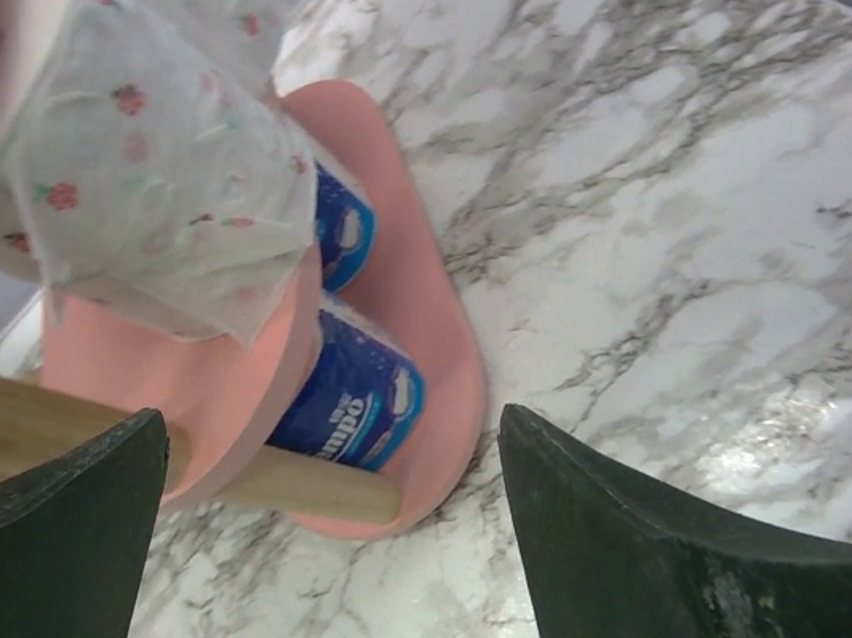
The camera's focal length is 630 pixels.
> At a constant speed, which of the roll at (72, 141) or the marble would the camera reach sooner if heading straight for it? Format: JSON
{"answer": "the roll"}
> Would a rightward swipe starting at the marble, as seen by the camera, head toward the roll? Format: JSON
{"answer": "no"}
> Does nudging the roll on its right side, as the camera sees it, move it closer or farther, relative to the marble? Format: JSON
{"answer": "farther"}
> A robot ignoring depth compares the image sizes of the roll and the marble. Would it overestimate or underestimate the true size of the roll relative to the marble? Format: JSON
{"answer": "overestimate"}
